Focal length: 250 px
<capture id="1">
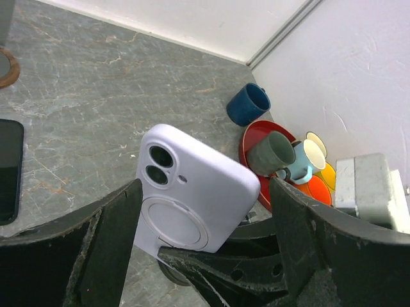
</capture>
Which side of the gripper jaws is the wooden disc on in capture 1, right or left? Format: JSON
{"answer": "left"}

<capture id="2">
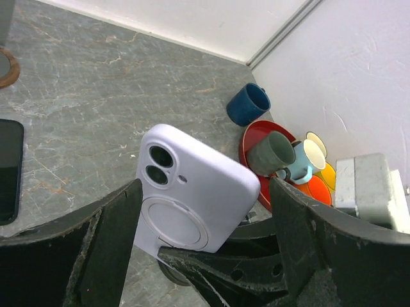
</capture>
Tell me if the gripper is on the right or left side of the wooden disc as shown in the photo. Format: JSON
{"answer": "right"}

